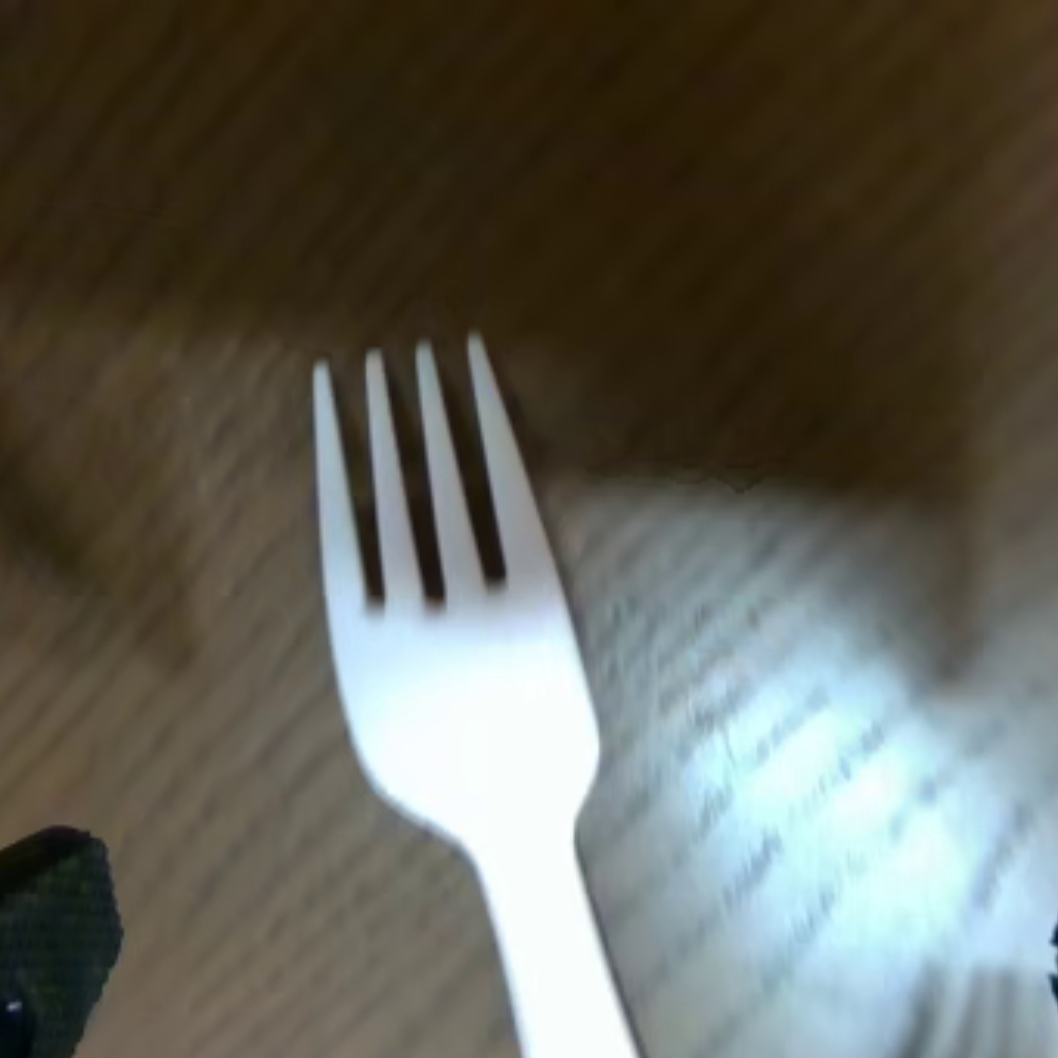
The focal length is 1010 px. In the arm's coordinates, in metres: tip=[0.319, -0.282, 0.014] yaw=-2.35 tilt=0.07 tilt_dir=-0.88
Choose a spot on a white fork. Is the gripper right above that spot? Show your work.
White fork: pixel (466, 699)
Spot straight below the gripper: (575, 779)
Gap right in the picture: about -0.012 m
Gap up in the picture: about 0.011 m
Picture right, in the arm's axes = (cos(yaw), sin(yaw)) = (cos(-2.35), sin(-2.35)) = (-0.703, -0.711)
Picture up, in the arm's axes = (-sin(yaw), cos(yaw)) = (0.711, -0.703)
Move = gap right * picture right + gap up * picture up = -0.012 * (-0.703, -0.711) + 0.011 * (0.711, -0.703) = (0.016, 0.001) m
Target = tip + move = (0.319, -0.282) + (0.016, 0.001) = (0.335, -0.281) m
Distance to move = sqrt(0.016^2 + 0.001^2) = 0.016 m
Lined up (within 0.02 m)? 0.016 < 0.02, so yes
